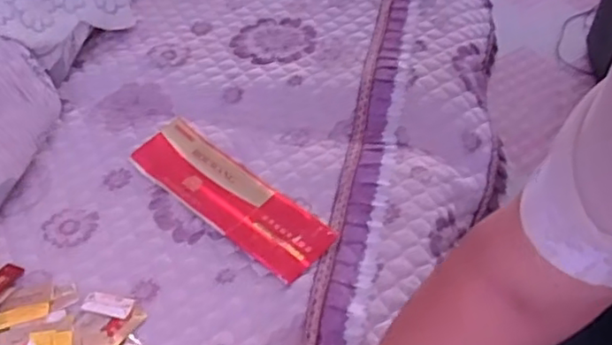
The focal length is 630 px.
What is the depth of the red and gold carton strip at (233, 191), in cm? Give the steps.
Endpoints: (150, 138), (316, 261)
True size ≈ 24.5 cm
Apparent size = √((316 − 150)² + (261 − 138)²) = 207 px
Distance = focal length × true size / apparent size = 630 × 24.5 / 207 = 74.6 cm
